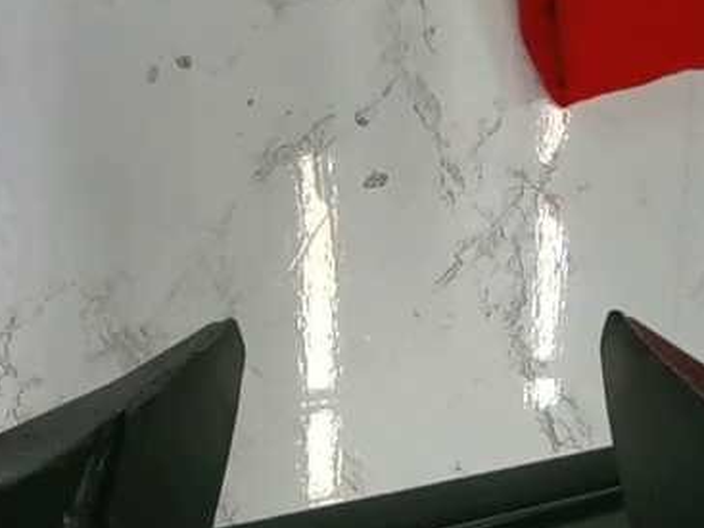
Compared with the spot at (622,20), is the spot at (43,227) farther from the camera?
no
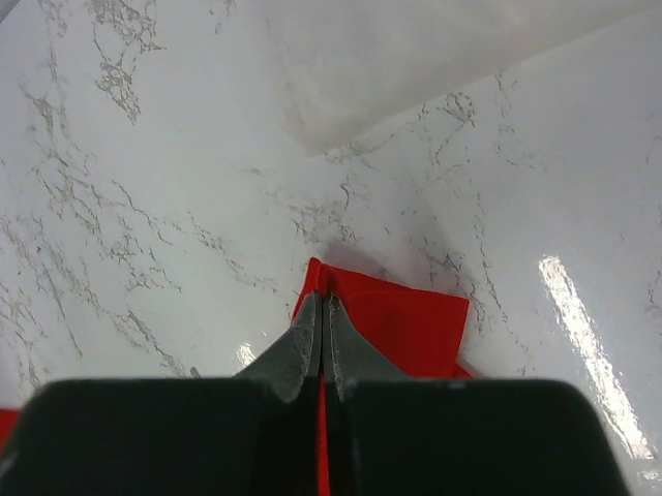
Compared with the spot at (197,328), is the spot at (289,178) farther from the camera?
no
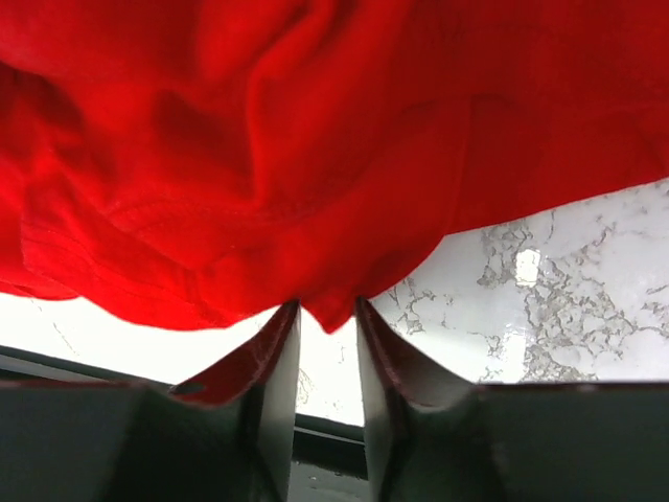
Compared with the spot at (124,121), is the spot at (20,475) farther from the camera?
no
